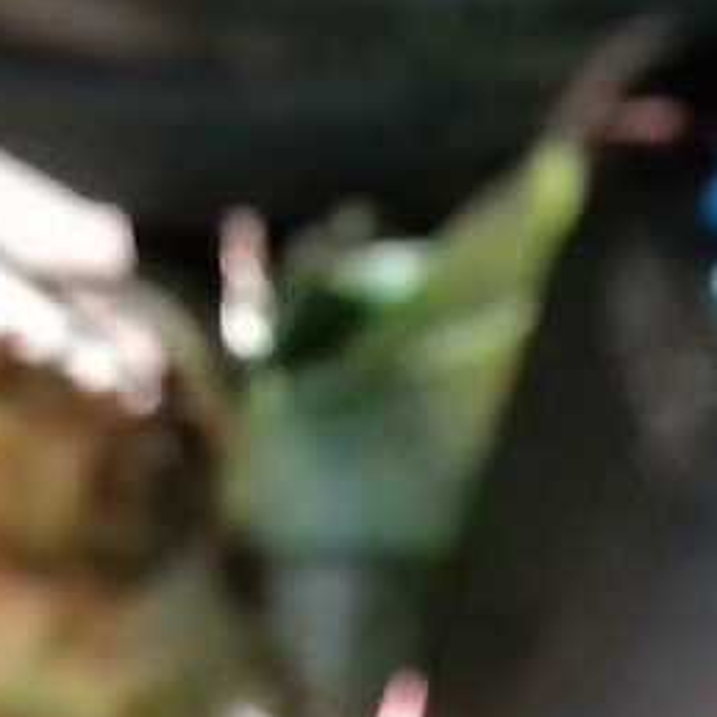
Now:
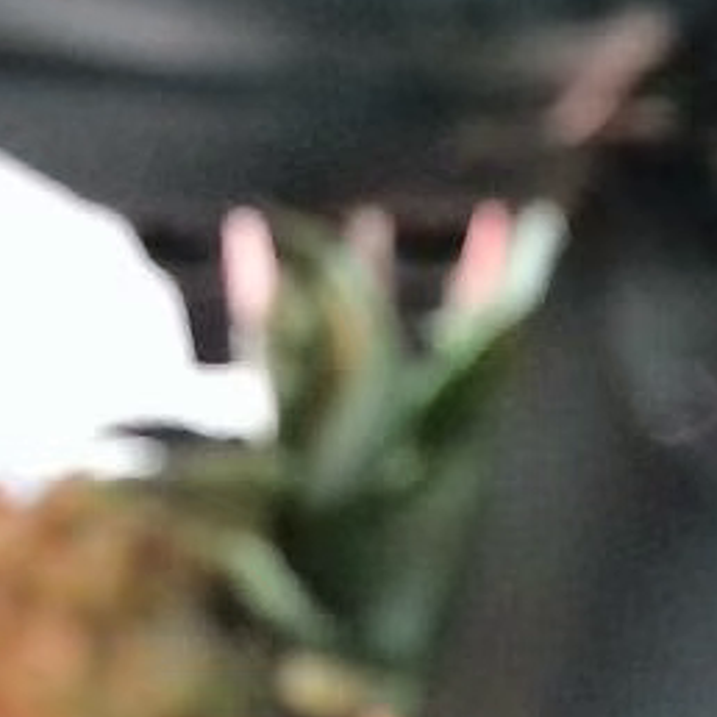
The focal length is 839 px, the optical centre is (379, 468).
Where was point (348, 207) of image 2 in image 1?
moved
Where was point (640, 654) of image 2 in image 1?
on the gripper
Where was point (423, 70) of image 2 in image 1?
on the gripper
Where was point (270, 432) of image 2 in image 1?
moved
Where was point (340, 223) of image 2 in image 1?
moved
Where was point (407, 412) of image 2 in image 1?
moved
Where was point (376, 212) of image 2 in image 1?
moved
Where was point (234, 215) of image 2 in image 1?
on the gripper
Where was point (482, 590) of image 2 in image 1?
on the gripper
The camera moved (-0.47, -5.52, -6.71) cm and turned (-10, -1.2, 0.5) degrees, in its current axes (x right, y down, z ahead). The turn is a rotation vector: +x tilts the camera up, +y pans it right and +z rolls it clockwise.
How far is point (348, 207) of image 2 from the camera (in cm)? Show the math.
Same point in image 1: it moved, so can't triangulate
Estimated depth ~ 7.3 cm
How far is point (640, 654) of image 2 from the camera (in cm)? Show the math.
Same point in image 1: it moves with the camera, so can't triangulate
Estimated depth ~ 5.1 cm
